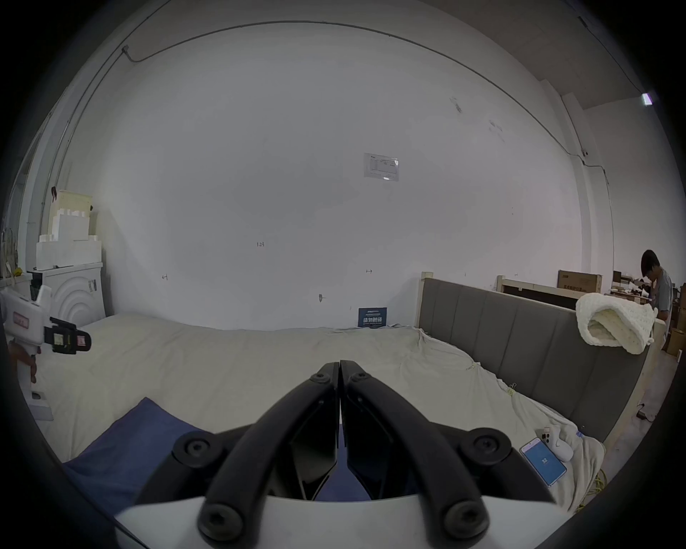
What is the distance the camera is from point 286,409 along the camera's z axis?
0.202 ft

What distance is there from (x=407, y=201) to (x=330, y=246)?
55.3cm

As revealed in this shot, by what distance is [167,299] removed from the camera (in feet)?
3.09

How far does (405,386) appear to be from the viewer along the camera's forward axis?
569 mm

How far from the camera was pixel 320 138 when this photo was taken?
1.03 m

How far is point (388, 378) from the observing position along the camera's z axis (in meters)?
0.62

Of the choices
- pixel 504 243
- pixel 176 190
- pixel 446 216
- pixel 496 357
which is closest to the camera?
pixel 496 357

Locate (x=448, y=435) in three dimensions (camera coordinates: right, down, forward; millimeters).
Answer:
(37, 56, 50)

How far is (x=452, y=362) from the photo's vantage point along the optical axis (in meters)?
0.67

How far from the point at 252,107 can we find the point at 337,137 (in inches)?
23.61

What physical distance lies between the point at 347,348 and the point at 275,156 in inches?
42.72

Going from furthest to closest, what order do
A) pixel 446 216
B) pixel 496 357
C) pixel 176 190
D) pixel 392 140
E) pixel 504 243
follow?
1. pixel 504 243
2. pixel 446 216
3. pixel 392 140
4. pixel 176 190
5. pixel 496 357

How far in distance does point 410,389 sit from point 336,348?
391mm

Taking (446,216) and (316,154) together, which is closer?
(316,154)

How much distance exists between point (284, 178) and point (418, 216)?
32.80 inches

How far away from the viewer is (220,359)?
65.6cm

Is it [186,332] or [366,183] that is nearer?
[186,332]

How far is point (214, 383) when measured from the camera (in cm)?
49.8

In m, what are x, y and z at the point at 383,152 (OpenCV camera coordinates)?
(0.248, -0.760, 1.105)

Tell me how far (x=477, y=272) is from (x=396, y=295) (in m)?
0.71

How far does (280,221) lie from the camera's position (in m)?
1.04

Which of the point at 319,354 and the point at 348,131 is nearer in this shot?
the point at 319,354

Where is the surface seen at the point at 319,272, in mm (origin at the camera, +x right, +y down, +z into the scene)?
(-129, -13, 1110)
